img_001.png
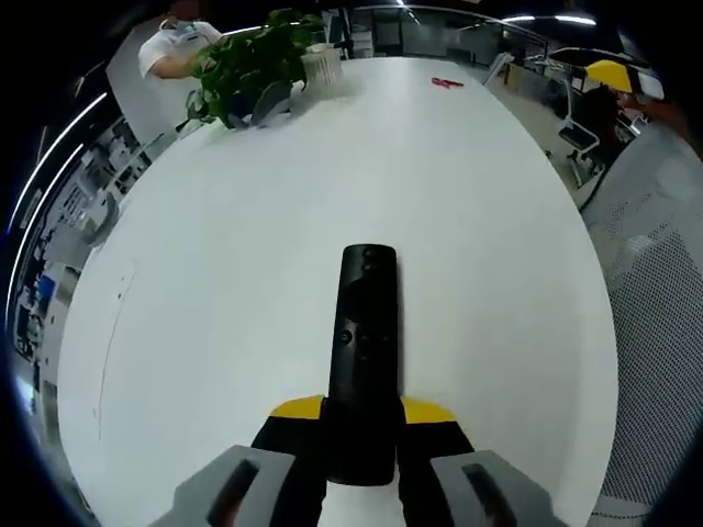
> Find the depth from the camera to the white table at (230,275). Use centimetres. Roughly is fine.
The depth is 18 cm.
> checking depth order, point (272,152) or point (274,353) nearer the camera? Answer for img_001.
Point (274,353) is in front.
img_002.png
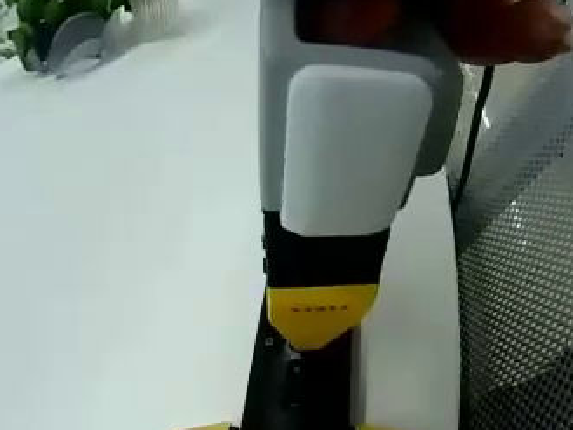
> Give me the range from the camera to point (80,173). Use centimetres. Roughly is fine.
Somewhere near 25 cm.
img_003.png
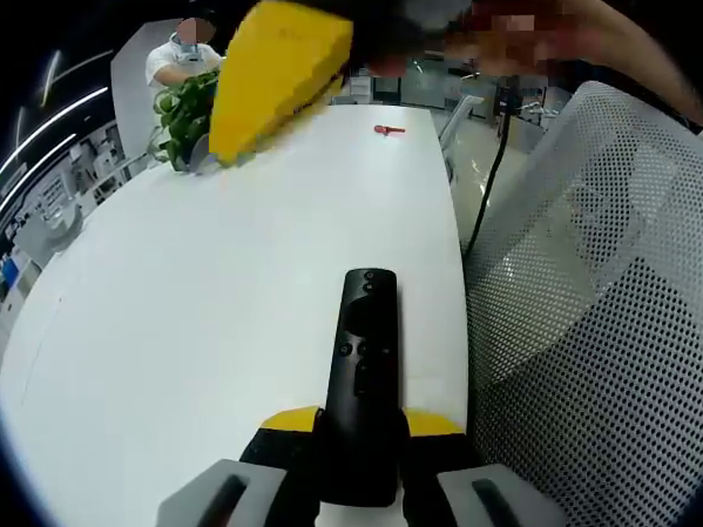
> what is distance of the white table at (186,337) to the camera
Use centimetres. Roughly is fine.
Roughly 16 cm from the viewpoint.
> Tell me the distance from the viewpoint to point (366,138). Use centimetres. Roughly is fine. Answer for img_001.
Its depth is about 27 cm.
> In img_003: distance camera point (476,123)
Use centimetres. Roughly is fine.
Around 391 cm.
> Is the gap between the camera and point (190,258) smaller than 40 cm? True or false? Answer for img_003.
true
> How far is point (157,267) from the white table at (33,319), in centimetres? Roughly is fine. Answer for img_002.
Somewhere around 8 cm.
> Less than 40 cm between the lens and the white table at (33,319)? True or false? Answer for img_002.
true
